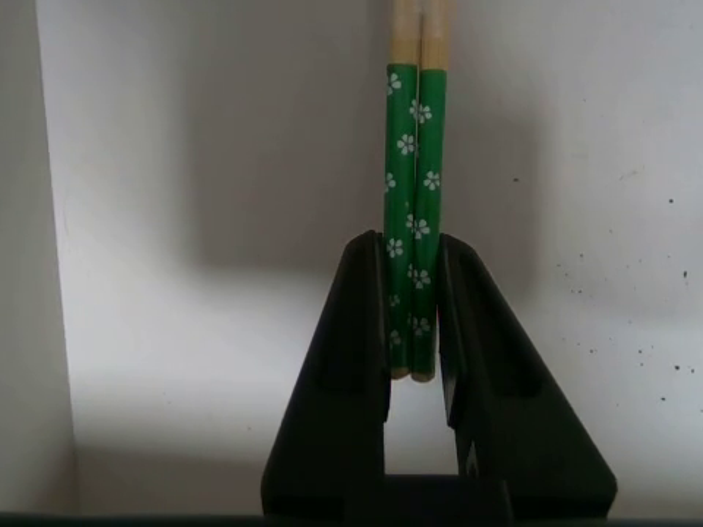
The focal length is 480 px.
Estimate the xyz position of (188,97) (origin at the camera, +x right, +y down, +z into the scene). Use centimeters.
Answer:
(-4.5, -4.6, 13.4)

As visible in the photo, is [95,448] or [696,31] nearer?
[696,31]

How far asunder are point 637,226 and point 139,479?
0.18 meters

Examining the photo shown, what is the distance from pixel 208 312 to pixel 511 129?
0.344 ft

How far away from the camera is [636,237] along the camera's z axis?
13.8 centimetres

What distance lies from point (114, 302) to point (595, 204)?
5.77 inches

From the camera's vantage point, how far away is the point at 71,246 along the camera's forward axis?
144mm

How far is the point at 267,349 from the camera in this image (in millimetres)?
151

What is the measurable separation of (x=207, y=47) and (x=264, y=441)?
122 mm

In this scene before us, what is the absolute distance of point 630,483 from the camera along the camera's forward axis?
15.8 cm

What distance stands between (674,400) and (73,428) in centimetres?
19.5

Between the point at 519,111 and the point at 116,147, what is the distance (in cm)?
11.3

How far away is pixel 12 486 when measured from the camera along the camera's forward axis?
138 millimetres

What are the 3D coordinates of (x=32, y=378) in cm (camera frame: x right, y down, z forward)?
(-9.1, 3.3, 14.1)

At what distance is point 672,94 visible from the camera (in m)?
0.13

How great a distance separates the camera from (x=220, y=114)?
13.5cm

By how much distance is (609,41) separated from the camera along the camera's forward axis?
0.407 ft

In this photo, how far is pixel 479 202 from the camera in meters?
0.14

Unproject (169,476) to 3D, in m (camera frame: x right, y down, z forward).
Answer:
(-0.062, 0.073, 0.166)
